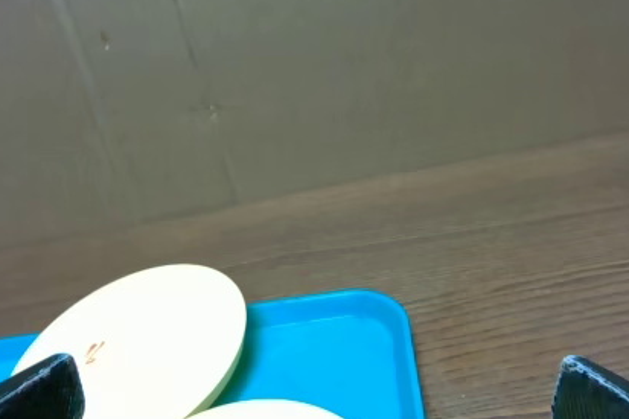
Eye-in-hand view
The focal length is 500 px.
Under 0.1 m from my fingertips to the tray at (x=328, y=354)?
No.

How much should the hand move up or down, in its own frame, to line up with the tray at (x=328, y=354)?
Down: 0.180 m.

